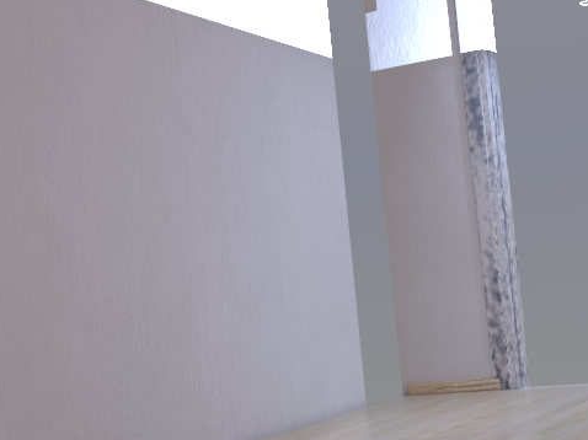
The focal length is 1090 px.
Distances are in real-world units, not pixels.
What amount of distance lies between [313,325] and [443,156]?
0.93m

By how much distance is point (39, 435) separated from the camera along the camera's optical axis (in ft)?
8.63

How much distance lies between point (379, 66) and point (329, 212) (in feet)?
2.50

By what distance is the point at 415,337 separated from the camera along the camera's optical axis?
4.29 m

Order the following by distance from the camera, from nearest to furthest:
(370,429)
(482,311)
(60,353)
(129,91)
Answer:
(60,353) → (129,91) → (370,429) → (482,311)

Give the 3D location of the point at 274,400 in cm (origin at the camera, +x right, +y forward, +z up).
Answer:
(-6, 350, -58)

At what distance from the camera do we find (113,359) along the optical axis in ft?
9.45

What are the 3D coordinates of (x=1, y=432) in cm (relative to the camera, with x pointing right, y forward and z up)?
(-66, 253, -48)

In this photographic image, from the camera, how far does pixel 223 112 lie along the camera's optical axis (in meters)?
3.45

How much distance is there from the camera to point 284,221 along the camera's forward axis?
368 cm

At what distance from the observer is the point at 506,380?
160 inches

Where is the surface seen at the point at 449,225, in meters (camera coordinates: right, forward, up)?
(0.61, 4.22, -0.02)

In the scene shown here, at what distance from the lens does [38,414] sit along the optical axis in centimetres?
263

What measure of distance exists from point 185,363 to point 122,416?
0.30 meters

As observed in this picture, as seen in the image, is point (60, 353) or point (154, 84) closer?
point (60, 353)

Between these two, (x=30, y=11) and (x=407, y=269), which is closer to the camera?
(x=30, y=11)

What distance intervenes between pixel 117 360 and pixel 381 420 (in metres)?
1.02

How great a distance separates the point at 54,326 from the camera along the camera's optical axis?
2716 mm

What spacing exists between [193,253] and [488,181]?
139 centimetres

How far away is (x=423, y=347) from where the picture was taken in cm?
427

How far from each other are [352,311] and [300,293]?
364mm

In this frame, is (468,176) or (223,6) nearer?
(223,6)

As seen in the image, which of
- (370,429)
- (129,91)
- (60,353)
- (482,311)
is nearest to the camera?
(60,353)
